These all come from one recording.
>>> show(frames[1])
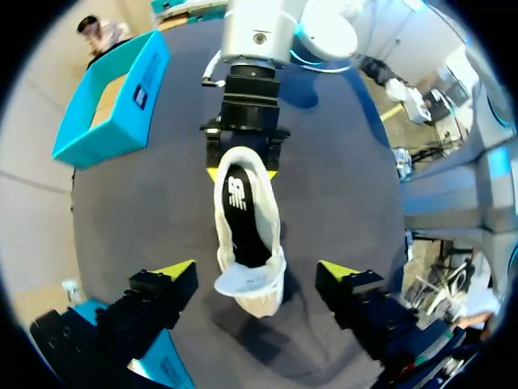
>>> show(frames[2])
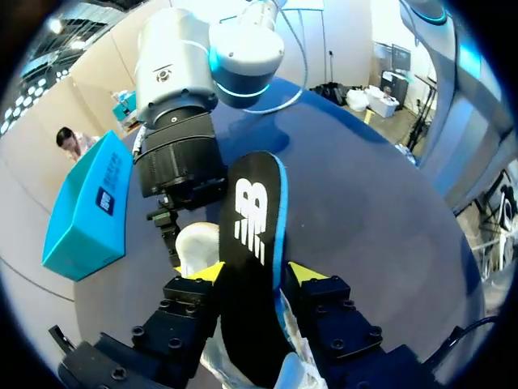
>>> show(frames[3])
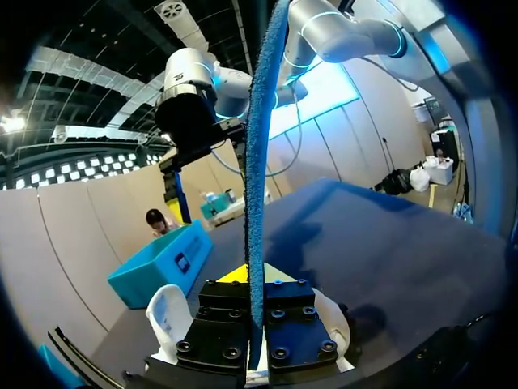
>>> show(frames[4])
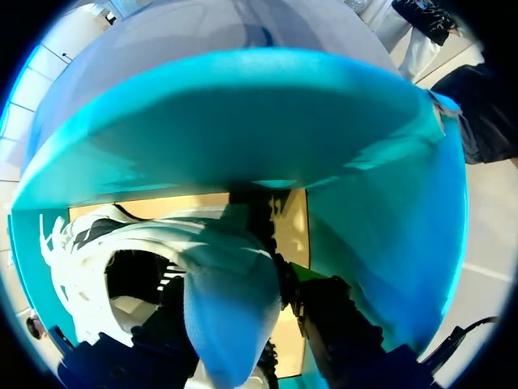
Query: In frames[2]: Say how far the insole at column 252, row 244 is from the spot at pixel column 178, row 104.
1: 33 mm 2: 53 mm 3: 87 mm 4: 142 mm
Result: 4
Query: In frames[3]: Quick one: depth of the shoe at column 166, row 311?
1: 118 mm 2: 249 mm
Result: 1
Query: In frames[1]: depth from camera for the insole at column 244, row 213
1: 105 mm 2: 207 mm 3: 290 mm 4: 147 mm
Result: 3
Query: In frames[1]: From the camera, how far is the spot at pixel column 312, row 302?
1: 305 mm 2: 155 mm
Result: 1
